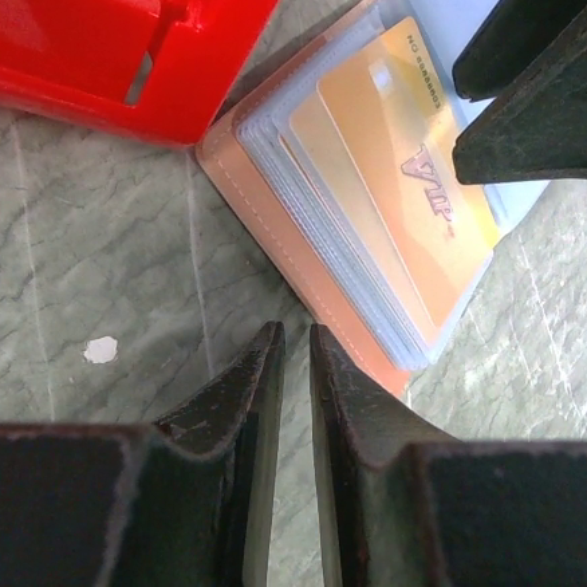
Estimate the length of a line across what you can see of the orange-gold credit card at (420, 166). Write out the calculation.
Real span ≈ 8.3 cm
Edges: (362, 50), (475, 274)
Apparent span = √((475 − 362)² + (274 − 50)²) = 251 px
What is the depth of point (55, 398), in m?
0.120
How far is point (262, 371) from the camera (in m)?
0.111
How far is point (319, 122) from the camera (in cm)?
14.1
